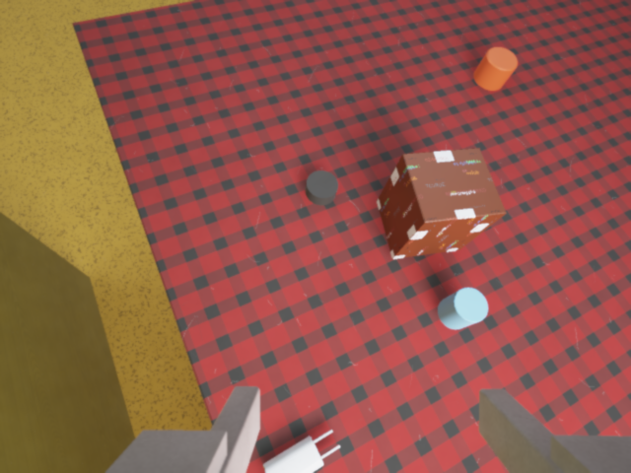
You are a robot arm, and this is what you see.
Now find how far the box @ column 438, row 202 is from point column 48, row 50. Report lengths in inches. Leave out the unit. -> 64.1
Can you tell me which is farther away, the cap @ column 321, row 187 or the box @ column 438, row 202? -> cap
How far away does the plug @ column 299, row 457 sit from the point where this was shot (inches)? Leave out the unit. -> 11.8
